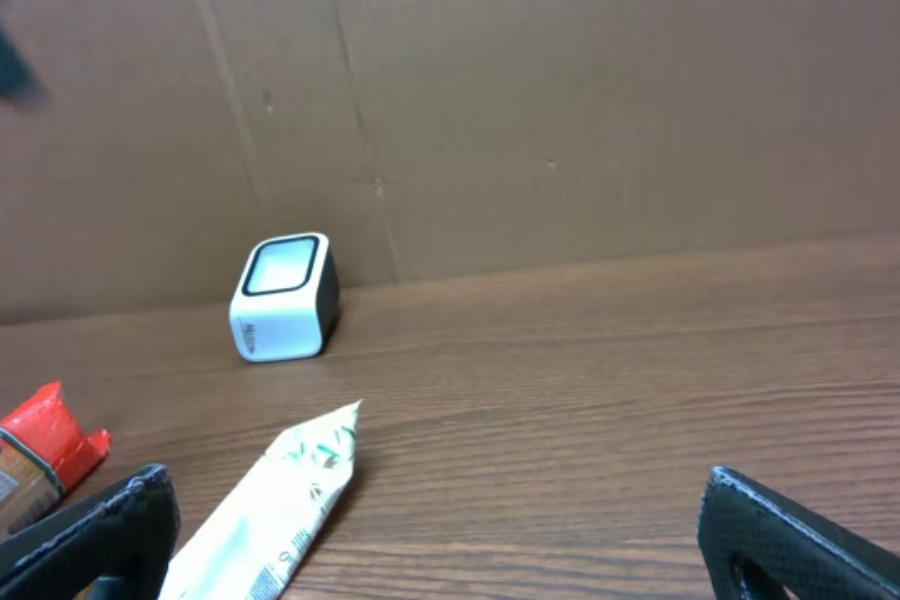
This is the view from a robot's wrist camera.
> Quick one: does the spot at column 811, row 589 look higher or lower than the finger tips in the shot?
In the shot, the spot at column 811, row 589 appears lower than the finger tips.
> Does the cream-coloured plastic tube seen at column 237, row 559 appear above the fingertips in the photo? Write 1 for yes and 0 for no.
0.
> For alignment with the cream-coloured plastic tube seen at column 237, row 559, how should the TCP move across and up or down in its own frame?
The gripper should go 10.4 cm left and 16.9 cm down.
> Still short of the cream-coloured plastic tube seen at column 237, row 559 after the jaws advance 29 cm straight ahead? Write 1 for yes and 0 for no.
0
